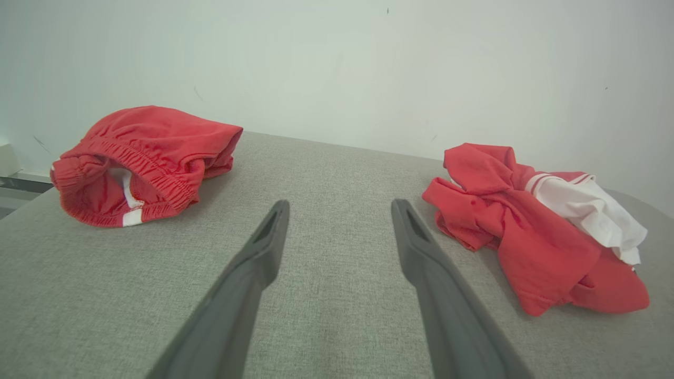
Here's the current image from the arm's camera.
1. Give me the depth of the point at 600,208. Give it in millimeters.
224 mm.
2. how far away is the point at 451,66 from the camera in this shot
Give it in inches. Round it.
22 in.
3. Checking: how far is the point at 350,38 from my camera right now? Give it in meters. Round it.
0.55 m.
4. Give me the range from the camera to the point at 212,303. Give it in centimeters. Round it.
6 cm.
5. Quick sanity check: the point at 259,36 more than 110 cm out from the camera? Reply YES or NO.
NO.
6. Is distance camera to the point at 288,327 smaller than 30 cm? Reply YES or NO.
YES.
